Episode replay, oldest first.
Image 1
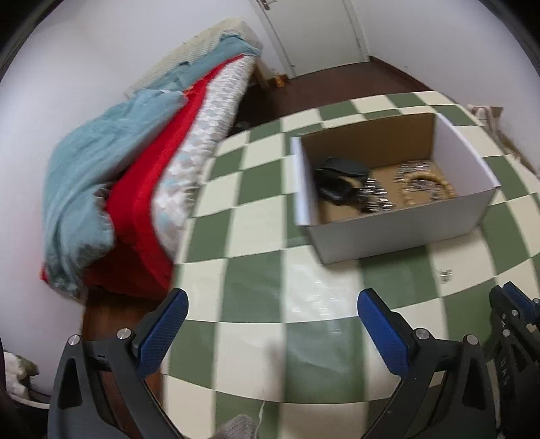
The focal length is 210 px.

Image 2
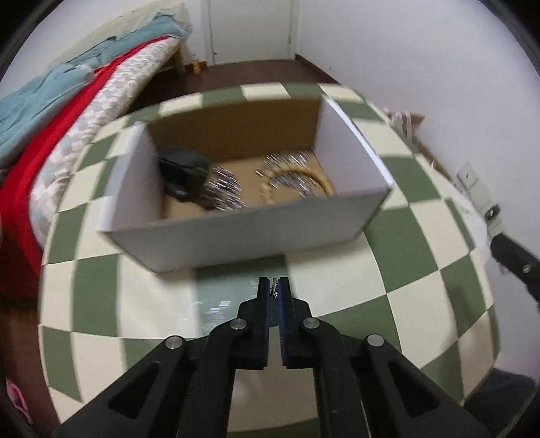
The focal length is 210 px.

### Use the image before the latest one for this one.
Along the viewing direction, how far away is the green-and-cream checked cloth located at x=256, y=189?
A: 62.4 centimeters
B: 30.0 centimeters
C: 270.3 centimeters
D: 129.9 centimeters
B

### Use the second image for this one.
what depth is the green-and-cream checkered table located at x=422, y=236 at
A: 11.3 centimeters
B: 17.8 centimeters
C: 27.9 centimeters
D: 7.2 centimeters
B

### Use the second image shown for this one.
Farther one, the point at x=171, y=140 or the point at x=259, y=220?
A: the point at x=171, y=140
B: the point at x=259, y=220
A

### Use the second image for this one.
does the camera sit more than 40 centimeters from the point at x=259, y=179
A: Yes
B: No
B

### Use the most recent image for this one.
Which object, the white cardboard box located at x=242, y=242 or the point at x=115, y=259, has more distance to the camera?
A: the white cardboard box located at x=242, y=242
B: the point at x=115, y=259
B

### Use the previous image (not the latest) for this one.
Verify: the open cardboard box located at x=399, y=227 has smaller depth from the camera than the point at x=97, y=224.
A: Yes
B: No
A

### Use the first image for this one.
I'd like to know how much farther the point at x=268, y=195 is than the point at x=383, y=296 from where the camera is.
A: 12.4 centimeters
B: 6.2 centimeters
A

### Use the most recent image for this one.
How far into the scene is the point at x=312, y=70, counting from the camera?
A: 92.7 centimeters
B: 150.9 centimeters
B

